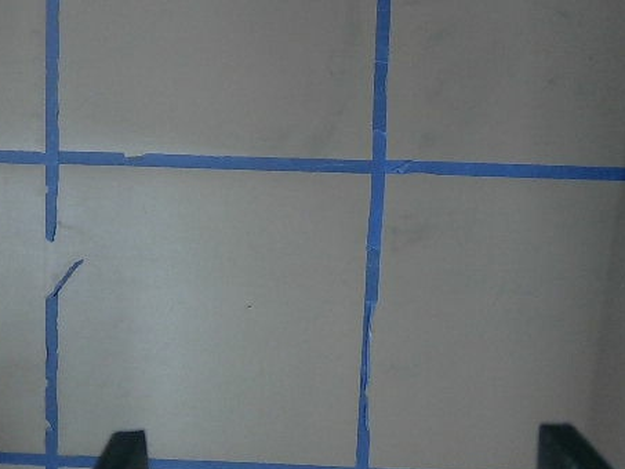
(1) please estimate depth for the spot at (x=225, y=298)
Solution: Roughly 19.4 in.
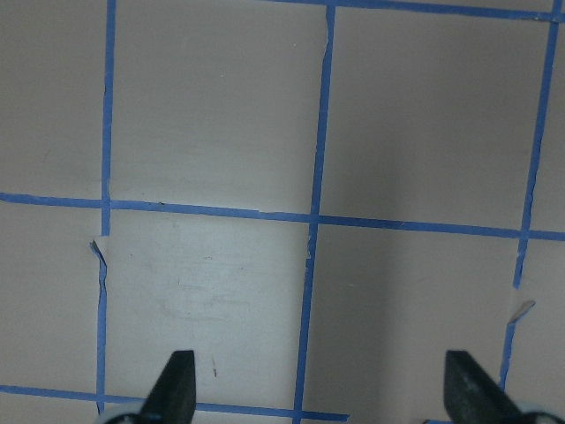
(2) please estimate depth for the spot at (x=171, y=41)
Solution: Roughly 17.7 in.
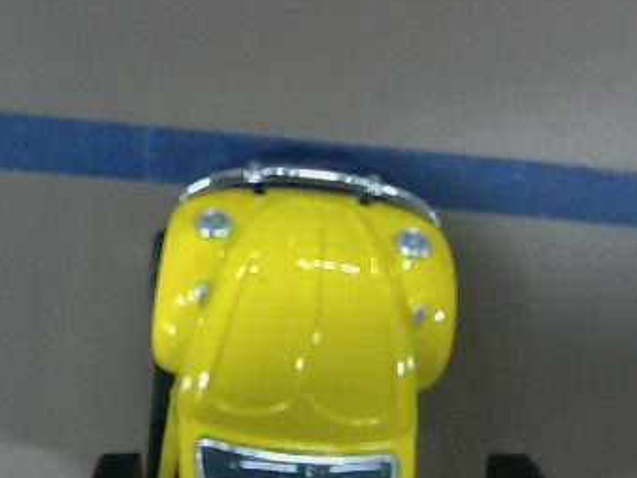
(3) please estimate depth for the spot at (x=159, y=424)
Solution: Roughly 5.9 in.
